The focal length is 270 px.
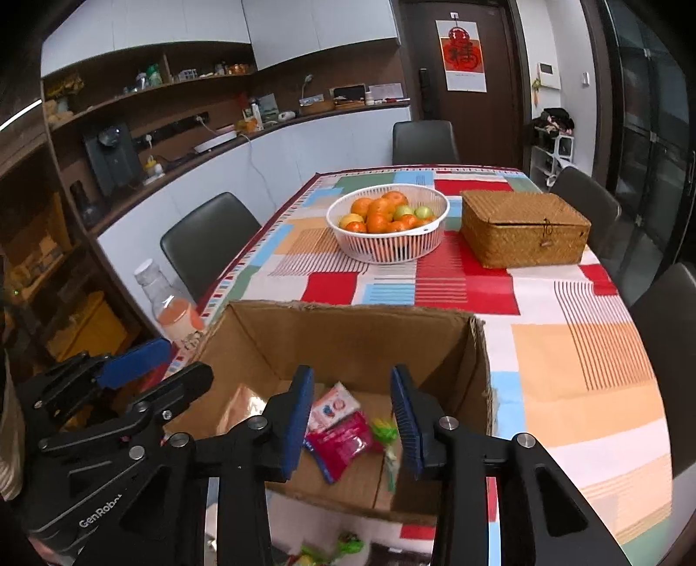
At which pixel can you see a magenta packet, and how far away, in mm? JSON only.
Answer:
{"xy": [343, 440], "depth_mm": 251}

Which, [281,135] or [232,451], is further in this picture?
[281,135]

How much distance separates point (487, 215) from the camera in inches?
15.77

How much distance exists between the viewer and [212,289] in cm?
53.9

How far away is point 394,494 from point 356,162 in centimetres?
194.3

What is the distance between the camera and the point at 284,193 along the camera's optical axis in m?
1.71

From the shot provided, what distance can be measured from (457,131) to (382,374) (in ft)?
7.51

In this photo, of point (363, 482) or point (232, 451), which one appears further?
point (363, 482)

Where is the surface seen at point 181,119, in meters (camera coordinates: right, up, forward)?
(-1.081, 1.147, 1.150)

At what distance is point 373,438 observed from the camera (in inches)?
10.13

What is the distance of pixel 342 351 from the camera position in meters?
0.26

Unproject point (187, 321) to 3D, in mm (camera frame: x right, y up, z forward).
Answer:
(-243, -32, 342)

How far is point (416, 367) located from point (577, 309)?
12.88 inches

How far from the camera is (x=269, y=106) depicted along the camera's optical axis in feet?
5.75

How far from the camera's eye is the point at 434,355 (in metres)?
0.23

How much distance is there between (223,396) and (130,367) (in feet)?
0.42

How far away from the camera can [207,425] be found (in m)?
0.21

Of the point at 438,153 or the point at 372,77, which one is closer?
the point at 438,153
